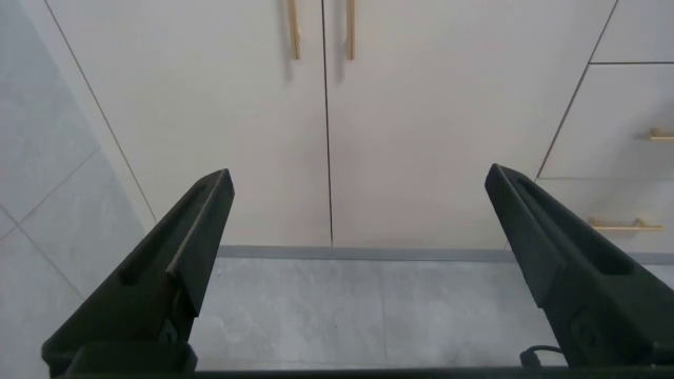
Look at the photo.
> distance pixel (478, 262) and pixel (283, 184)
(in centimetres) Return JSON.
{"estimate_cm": 55.4}
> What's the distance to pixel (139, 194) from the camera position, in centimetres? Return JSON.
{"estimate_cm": 67.2}
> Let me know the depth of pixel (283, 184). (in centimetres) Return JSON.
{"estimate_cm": 65.5}
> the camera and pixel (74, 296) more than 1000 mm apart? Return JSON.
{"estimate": false}
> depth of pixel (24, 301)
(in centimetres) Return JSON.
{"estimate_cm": 45.6}
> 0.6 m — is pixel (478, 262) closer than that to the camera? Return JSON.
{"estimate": false}
